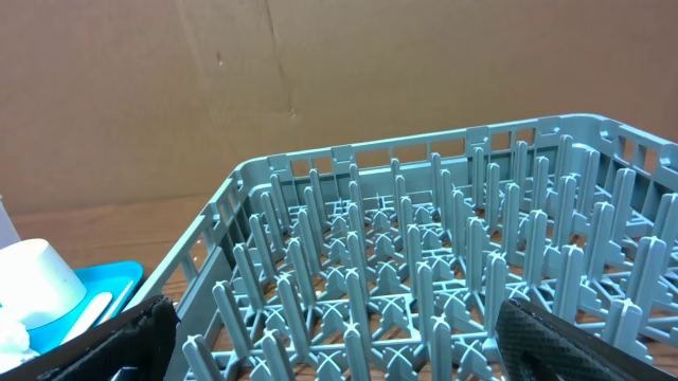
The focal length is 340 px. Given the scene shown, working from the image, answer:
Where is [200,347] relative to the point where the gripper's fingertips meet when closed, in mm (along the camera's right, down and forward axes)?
(-99, 81, 155)

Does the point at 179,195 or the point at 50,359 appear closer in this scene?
the point at 50,359

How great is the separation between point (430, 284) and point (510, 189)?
150mm

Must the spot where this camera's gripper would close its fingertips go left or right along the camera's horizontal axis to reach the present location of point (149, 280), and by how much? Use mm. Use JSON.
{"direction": "left", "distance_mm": 146}

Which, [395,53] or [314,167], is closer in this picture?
[314,167]

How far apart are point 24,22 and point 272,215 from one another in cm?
55.2

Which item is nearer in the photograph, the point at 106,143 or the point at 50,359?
the point at 50,359

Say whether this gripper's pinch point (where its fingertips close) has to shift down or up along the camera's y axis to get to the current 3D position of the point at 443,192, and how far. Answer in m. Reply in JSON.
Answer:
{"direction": "up", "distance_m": 0.031}

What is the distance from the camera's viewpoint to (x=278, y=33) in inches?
21.23

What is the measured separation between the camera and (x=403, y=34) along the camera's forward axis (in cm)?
52.3

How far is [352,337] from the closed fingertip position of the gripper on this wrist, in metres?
0.133

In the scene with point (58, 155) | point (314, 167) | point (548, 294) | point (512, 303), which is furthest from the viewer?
point (58, 155)

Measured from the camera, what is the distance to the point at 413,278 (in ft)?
1.060

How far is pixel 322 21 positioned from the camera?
0.526 m

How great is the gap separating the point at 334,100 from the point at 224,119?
200mm

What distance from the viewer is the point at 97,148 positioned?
26.15 inches

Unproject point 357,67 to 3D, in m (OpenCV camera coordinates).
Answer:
(0.035, -0.196, 0.550)

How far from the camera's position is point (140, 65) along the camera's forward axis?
584 mm

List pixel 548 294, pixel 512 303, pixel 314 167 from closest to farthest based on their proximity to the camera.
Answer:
pixel 512 303, pixel 548 294, pixel 314 167

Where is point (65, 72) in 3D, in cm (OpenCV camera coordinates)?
(-48.0, -20.7, 60.4)

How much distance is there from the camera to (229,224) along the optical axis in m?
0.414

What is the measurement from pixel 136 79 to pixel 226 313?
0.508 metres

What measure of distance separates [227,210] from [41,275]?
0.212 metres

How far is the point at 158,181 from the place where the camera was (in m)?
0.682

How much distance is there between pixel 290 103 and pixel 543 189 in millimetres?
400

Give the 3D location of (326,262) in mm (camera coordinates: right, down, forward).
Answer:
(-11, 87, 406)

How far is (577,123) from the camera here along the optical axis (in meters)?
0.444
